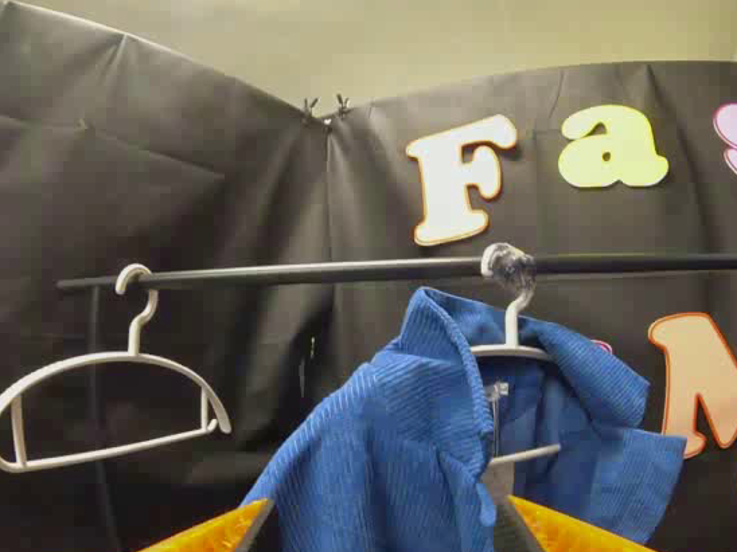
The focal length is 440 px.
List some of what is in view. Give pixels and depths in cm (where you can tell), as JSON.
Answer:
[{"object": "black rail", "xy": [332, 274], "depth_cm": 33.7}, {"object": "blue ribbed shirt", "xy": [386, 489], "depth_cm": 20.7}, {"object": "empty white hanger", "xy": [90, 408]}]

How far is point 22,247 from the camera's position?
1.519 feet

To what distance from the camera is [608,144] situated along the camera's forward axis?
2.474 feet

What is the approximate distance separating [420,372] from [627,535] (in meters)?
0.218

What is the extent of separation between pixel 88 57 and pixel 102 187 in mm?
333

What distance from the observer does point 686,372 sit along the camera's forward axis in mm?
557

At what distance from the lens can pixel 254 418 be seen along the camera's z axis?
2.491ft

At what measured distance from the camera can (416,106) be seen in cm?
109.7

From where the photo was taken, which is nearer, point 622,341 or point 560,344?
point 560,344

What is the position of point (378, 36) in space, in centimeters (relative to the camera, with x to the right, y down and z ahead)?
(2.5, -94.1, 127.5)

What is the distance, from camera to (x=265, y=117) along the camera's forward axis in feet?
3.429

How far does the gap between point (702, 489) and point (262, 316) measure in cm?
93.3

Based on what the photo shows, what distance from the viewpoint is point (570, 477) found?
0.966 ft

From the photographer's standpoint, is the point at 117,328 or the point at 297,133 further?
the point at 297,133

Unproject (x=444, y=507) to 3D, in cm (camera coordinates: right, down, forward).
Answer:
(4.2, 14.8, 20.8)

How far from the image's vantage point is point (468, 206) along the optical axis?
90.0 centimetres

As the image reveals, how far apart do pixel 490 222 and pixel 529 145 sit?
0.225 metres

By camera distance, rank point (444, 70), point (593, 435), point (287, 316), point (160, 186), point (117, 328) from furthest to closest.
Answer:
point (444, 70)
point (287, 316)
point (160, 186)
point (117, 328)
point (593, 435)
